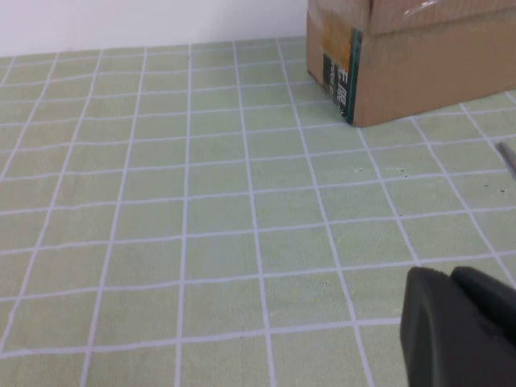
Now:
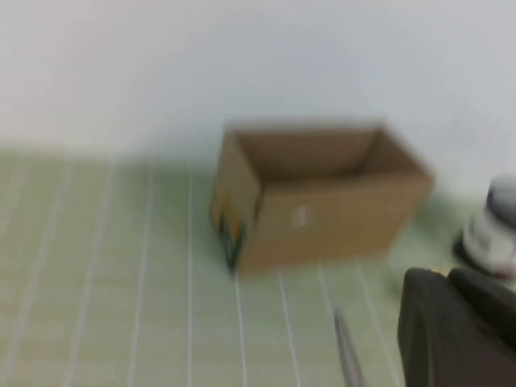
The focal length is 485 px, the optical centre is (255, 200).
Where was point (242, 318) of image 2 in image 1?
[374, 164]
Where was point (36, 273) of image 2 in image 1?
[124, 149]
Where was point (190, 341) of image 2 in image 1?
[313, 191]
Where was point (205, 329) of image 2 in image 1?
[330, 178]
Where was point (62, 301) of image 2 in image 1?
[156, 170]
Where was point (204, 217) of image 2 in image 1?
[305, 81]
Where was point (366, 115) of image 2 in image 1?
out of view
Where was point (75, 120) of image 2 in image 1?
[146, 10]
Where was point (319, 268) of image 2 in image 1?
[464, 107]
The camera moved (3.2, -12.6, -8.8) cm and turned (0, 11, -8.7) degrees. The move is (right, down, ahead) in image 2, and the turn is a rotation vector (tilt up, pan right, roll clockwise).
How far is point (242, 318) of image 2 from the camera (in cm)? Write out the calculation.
In image 1: (374, 164)
Lens distortion: small
Corrected for the turn = (374, 164) rotated by (0, -11, 8.7) degrees = (283, 176)
Parallax in y = 176 − 318 = -142 px
Pixels from centre = 176 − 200 = -24 px
Depth = (focal length × move down − pixels from centre × move ahead) / parallax = (485 × (-12.6) − (-24) × (-8.8)) / (-142) = (-6111 − 211.2) / (-142) = -6322.2 / (-142) = 44.5 cm
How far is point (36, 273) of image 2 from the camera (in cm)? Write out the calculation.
In image 1: (124, 149)
Lens distortion: small
Corrected for the turn = (124, 149) rotated by (0, -11, 8.7) degrees = (28, 117)
Parallax in y = 117 − 273 = -156 px
Pixels from centre = 117 − 200 = -83 px
Depth = (focal length × move down − pixels from centre × move ahead) / parallax = (485 × (-12.6) − (-83) × (-8.8)) / (-156) = (-6111 − 730.4) / (-156) = -6841.4 / (-156) = 43.9 cm
